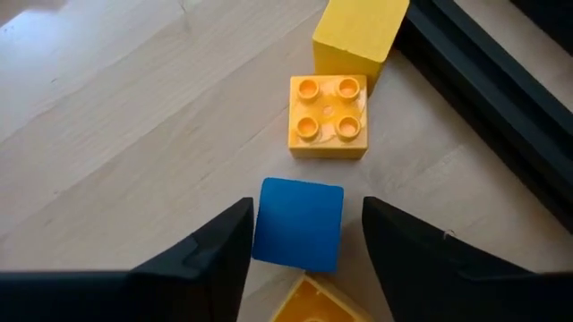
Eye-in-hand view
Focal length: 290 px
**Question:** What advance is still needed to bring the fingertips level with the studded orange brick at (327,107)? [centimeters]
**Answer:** 2.5 centimeters

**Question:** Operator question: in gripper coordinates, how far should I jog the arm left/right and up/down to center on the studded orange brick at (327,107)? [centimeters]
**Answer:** 0.6 centimeters right, 3.4 centimeters up

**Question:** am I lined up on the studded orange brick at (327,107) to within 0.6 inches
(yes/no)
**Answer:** No

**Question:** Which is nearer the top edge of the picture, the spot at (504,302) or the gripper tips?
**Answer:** The gripper tips

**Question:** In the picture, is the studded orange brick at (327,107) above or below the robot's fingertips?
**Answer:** Above

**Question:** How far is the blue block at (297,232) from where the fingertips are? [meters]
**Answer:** 0.012 meters

